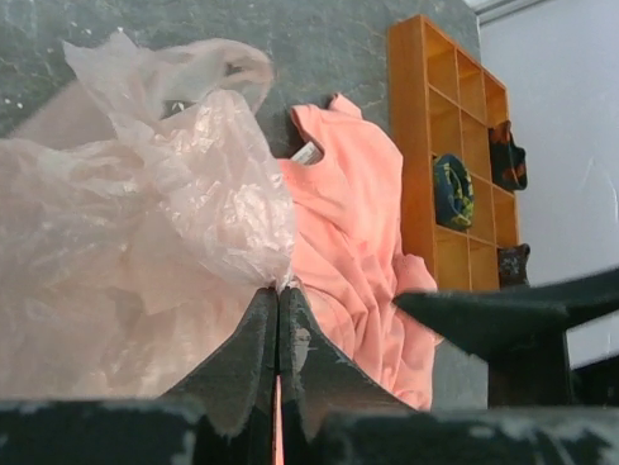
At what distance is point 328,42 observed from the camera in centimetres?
58.1

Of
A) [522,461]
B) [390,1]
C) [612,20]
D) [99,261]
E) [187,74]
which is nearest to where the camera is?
[522,461]

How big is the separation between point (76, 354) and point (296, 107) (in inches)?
11.76

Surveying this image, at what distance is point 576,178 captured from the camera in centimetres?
82.5

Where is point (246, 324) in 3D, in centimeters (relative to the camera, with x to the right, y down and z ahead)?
(-1.3, 1.9, 11.3)

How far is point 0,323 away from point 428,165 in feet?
1.527

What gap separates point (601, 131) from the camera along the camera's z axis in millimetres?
814

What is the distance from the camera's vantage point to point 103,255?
0.956 feet

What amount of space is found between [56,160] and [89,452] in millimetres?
297

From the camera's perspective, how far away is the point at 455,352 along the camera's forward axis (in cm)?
71.1

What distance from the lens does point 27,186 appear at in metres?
0.285

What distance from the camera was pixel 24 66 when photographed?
330 millimetres

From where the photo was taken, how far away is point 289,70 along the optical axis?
0.526 m

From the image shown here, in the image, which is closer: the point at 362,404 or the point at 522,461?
the point at 522,461

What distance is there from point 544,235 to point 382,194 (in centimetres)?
39.5

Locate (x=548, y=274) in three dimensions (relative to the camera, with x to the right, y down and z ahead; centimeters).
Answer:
(35.5, 6.2, 82.9)

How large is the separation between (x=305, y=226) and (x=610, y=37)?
629 mm

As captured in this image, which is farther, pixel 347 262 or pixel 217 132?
pixel 347 262

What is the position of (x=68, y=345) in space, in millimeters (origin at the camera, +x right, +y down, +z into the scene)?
(-130, 61, 288)

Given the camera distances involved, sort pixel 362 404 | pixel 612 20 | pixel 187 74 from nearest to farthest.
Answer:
1. pixel 362 404
2. pixel 187 74
3. pixel 612 20

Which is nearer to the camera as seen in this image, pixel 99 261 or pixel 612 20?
pixel 99 261

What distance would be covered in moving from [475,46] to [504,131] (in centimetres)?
23.7

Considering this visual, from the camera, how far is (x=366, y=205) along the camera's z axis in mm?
554
